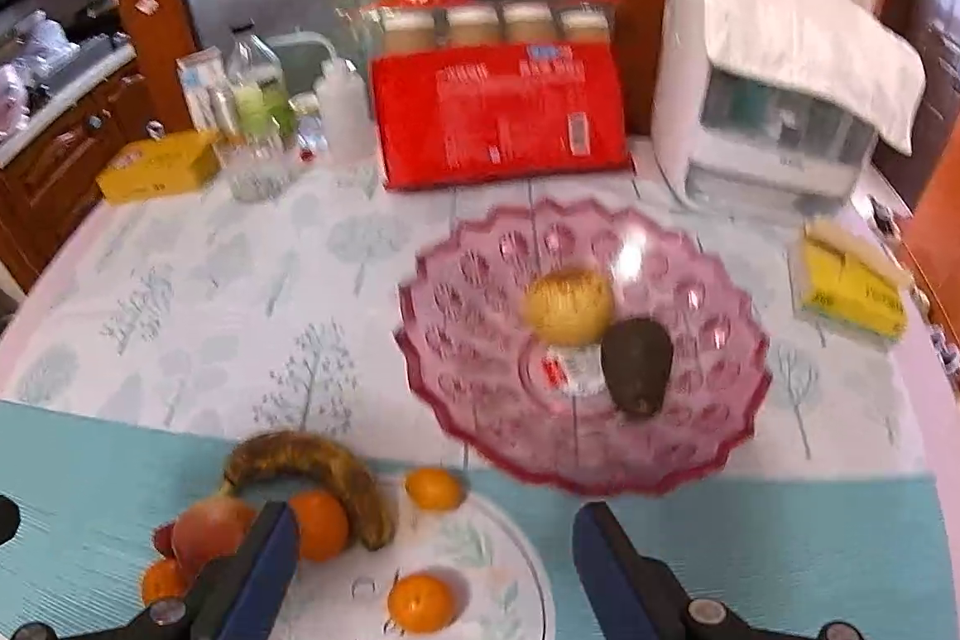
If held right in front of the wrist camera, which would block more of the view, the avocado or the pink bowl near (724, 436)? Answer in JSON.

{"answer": "the pink bowl"}

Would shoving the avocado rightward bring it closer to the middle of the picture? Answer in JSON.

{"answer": "no"}

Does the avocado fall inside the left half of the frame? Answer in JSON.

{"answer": "no"}

